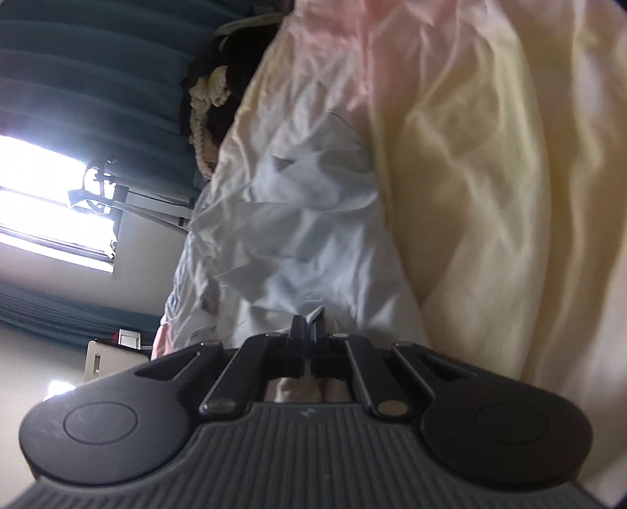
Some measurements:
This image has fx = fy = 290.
depth excess of the spot at pixel (x=277, y=67) over the spot at pixel (x=475, y=27): 25 centimeters
the spot at pixel (x=189, y=420) depth: 5 centimeters
the spot at pixel (x=177, y=118) distance from lens: 132 centimeters
the spot at pixel (x=358, y=174) camera depth: 17 centimeters
the spot at pixel (x=137, y=184) range from camera: 114 centimeters
the spot at pixel (x=496, y=77) depth value: 12 centimeters
point-to-point distance the spot at pixel (x=189, y=420)–the spot at pixel (x=177, y=118): 161 centimeters
